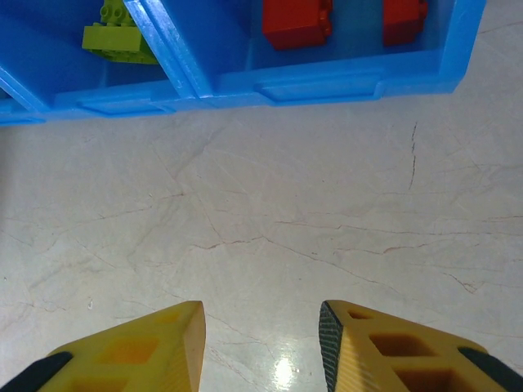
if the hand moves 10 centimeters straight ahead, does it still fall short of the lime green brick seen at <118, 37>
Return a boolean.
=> true
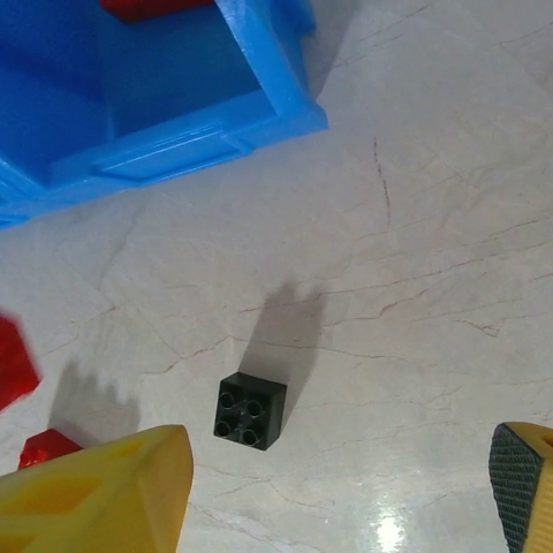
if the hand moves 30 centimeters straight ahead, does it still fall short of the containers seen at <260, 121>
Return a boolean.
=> false
